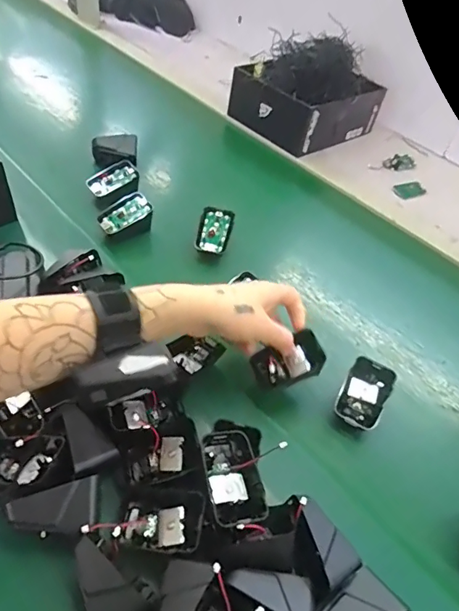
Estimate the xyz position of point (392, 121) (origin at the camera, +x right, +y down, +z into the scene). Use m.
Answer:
(0.343, -0.387, 0.977)

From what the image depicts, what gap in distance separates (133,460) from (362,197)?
1.847 ft

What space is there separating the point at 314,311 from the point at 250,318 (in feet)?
0.606

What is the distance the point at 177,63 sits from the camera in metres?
1.219

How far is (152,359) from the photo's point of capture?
339mm

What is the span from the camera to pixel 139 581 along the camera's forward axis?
34.3 centimetres

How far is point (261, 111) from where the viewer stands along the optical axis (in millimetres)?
836

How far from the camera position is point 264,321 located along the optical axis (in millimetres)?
416

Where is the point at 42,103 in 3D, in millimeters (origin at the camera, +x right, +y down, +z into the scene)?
(-378, -408, 939)

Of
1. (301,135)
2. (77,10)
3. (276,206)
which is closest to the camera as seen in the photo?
(301,135)

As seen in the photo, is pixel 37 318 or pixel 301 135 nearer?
pixel 37 318

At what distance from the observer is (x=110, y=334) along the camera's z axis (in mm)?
348

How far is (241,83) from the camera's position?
0.842 m

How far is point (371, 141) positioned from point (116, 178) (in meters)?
0.543

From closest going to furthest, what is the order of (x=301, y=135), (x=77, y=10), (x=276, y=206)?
(x=301, y=135) < (x=276, y=206) < (x=77, y=10)

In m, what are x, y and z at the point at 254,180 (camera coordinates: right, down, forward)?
(0.051, -0.259, 0.959)

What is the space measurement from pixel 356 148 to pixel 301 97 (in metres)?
0.179

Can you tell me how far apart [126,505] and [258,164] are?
0.718 metres

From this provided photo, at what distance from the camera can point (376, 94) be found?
893 millimetres

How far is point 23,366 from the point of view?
0.310 metres

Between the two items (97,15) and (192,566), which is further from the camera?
(97,15)

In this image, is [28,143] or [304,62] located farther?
[28,143]

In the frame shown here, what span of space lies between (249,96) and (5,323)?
68.7cm
